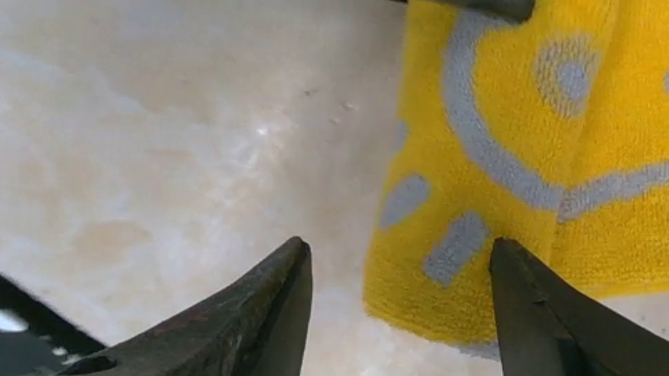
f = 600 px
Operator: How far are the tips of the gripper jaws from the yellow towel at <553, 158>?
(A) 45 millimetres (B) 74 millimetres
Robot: (A) 45 millimetres
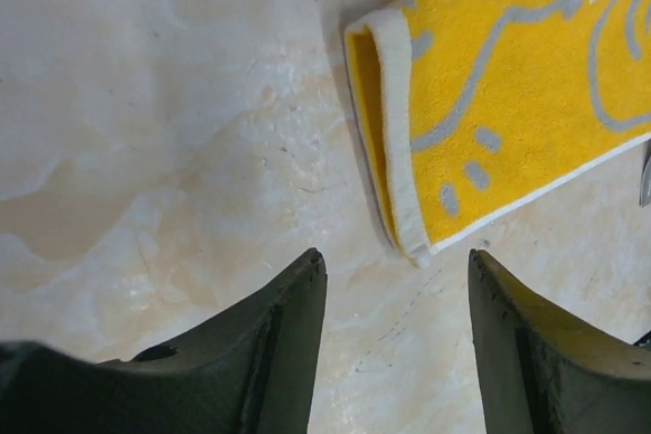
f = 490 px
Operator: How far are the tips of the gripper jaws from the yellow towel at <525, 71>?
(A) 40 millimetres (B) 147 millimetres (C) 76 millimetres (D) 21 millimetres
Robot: (B) 147 millimetres
